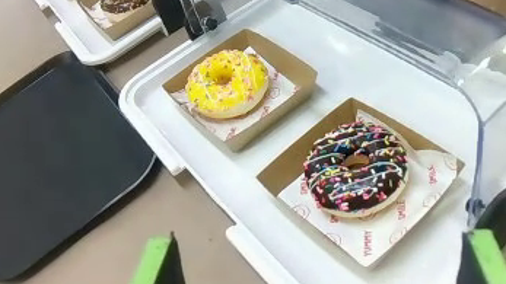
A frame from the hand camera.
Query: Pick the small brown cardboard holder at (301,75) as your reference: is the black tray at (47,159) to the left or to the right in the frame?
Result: left
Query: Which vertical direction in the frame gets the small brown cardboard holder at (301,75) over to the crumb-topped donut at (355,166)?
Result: down
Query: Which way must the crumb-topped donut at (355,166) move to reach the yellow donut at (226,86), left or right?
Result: left
